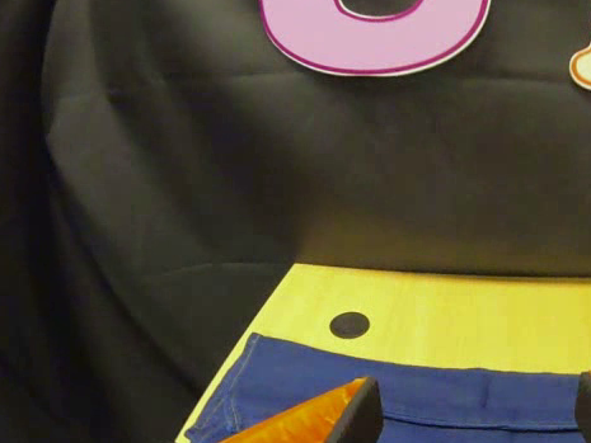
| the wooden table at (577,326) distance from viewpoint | 13in |
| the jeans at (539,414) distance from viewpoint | 10in |
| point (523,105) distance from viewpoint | 12in |
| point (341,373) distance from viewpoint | 14in |
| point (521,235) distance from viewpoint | 15in |
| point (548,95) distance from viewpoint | 11in |
